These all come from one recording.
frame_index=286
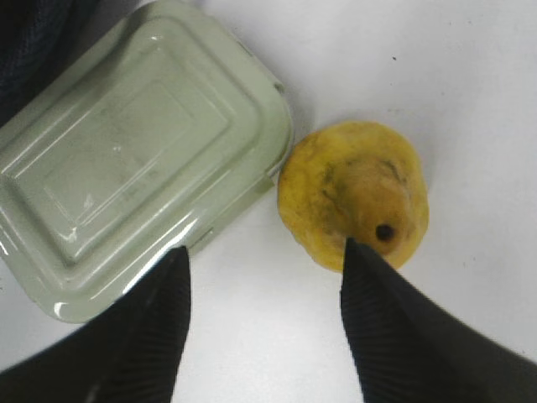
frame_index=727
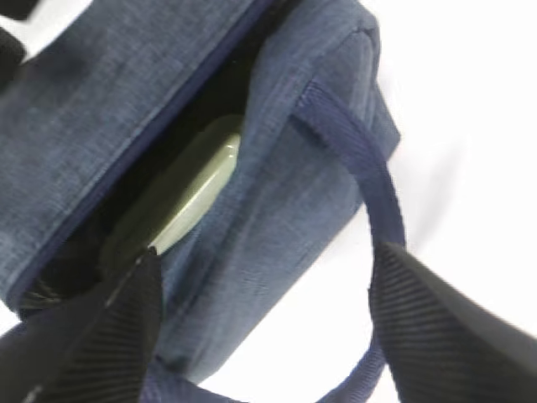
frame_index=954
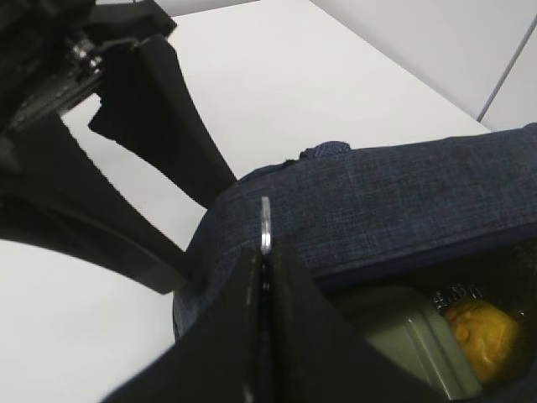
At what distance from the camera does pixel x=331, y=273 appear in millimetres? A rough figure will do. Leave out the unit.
162

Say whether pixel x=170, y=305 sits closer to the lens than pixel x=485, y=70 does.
Yes.

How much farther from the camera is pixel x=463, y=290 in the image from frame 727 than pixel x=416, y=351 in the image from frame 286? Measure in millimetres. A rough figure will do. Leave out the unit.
224

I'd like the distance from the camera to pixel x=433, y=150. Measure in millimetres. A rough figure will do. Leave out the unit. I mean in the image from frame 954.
191

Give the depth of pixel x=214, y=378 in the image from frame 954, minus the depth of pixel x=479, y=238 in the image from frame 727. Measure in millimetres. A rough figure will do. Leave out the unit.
-240

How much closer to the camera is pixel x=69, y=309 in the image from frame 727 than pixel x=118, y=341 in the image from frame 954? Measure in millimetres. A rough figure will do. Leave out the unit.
227

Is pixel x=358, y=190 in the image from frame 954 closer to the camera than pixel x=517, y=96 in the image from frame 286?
Yes.

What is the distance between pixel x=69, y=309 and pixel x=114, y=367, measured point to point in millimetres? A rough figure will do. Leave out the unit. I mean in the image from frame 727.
15

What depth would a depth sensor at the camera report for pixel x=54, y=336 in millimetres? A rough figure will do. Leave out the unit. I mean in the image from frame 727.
75

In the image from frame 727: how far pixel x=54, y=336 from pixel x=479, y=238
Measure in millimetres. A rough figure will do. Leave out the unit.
297

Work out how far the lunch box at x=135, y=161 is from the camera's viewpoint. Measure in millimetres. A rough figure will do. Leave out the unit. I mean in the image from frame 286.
180

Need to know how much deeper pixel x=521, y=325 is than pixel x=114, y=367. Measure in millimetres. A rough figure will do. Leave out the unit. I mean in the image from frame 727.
197

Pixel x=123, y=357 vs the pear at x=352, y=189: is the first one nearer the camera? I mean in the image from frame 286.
Yes.

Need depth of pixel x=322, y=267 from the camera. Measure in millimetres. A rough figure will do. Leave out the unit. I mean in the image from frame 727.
314

